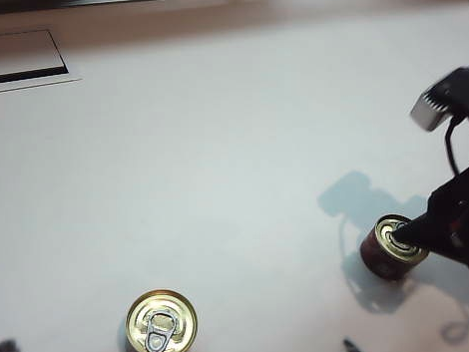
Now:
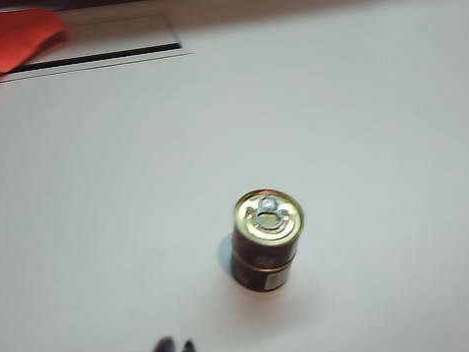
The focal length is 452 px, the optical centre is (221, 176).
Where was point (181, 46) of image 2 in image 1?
[67, 70]
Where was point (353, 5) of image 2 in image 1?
[253, 28]
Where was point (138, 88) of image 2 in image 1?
[16, 123]
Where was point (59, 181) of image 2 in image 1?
out of view
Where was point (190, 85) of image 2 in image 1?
[79, 120]
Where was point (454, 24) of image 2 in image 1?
[348, 52]
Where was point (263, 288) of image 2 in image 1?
out of view
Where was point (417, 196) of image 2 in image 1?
[316, 246]
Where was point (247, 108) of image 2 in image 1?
[144, 147]
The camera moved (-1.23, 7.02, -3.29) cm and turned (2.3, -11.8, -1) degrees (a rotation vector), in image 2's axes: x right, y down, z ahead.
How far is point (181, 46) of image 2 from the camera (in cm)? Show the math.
Same point in image 1: (67, 70)
Lens distortion: small
Corrected for the turn = (67, 70) rotated by (-2.3, 11.8, 1) degrees = (168, 92)
Disparity in y = 92 − 46 = 46 px
Pixels from centre = 92 − 176 = -84 px
Depth = (focal length × move down − pixels from centre × move ahead) ÷ disparity = (452 × 7.02 − (-84) × (-3.29)) ÷ 46 = (3173.04 − 276.36) ÷ 46 = 2896.68 ÷ 46 = 63.0 cm
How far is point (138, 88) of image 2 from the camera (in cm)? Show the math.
Same point in image 1: (16, 123)
Lens distortion: small
Corrected for the turn = (16, 123) rotated by (-2.3, 11.8, 1) degrees = (121, 142)
Disparity in y = 142 − 88 = 54 px
Pixels from centre = 142 − 176 = -34 px
Depth = (focal length × move down − pixels from centre × move ahead) ÷ disparity = (452 × 7.02 − (-34) × (-3.29)) ÷ 54 = (3173.04 − 111.86) ÷ 54 = 3061.18 ÷ 54 = 56.7 cm
